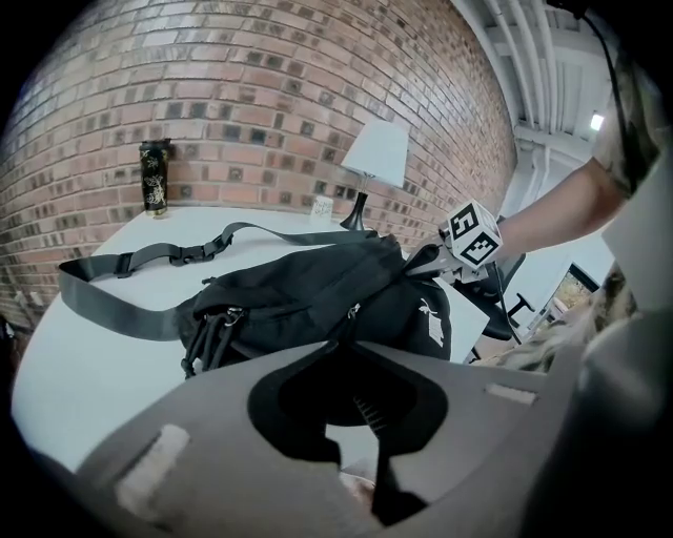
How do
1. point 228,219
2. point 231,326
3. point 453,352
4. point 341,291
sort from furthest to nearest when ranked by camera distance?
point 228,219 → point 453,352 → point 341,291 → point 231,326

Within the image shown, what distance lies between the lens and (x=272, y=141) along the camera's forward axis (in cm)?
38.5

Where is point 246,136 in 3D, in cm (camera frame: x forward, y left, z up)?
(34.1, 26.5, 37.7)

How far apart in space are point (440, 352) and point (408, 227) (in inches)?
34.80

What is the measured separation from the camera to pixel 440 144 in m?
0.646

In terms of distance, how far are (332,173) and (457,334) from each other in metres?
0.597

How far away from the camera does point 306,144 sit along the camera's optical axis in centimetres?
43.3

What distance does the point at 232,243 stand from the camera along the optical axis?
0.869 feet

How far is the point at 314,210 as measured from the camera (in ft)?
1.523

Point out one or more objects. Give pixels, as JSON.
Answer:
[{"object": "dark can", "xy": [156, 178]}]

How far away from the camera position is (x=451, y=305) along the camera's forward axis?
303mm

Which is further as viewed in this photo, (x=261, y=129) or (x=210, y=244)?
(x=261, y=129)

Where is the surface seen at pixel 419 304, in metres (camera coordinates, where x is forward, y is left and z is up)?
(0.210, -0.115, -0.054)

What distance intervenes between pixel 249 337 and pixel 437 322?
0.230 metres

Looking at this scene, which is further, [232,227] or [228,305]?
[232,227]

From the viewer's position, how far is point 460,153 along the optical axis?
75.1 cm

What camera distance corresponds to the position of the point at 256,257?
10.00 inches

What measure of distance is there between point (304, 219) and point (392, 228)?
52.9 centimetres
